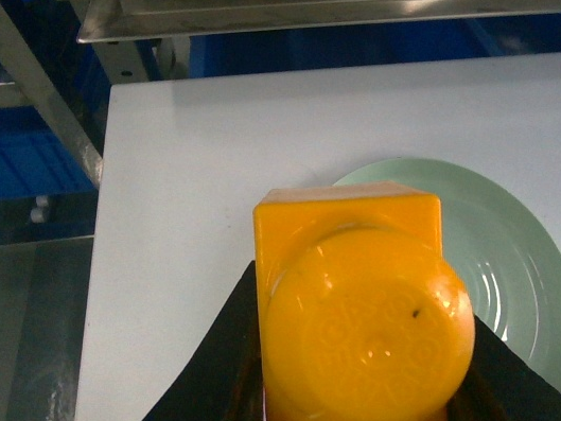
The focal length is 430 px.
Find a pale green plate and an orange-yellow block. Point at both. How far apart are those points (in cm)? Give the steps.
Pale green plate: pixel (502, 251), depth ≈ 29.5 cm
Orange-yellow block: pixel (365, 310), depth ≈ 6.1 cm
Difference across the image ≈ 13.8 cm
Depth difference = 29.5 - 6.1 = 23.4 cm
Straight-line distance = √(difference across the image² + depth difference²) = √(13.8² + 23.4²) = 27.2 cm
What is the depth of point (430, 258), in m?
0.063
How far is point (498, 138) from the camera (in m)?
0.349
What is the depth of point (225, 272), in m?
0.288
